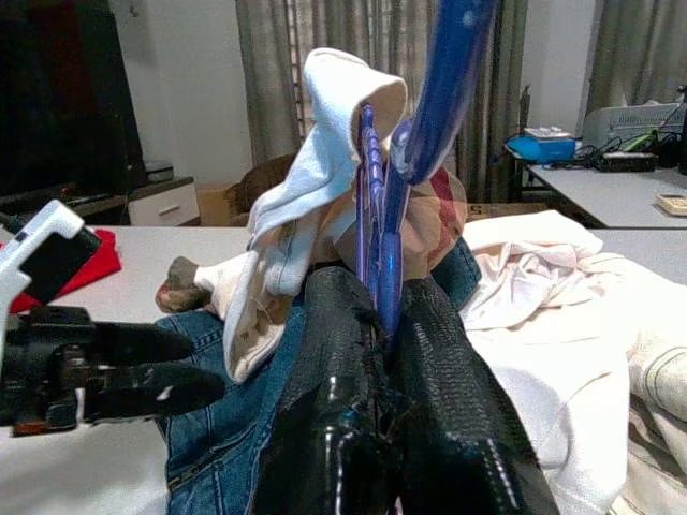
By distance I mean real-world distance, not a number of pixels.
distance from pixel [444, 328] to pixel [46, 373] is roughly 20.9 cm
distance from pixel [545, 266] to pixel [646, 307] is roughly 7.6 cm
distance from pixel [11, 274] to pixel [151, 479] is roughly 15.8 cm
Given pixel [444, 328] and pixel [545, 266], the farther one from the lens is pixel [545, 266].
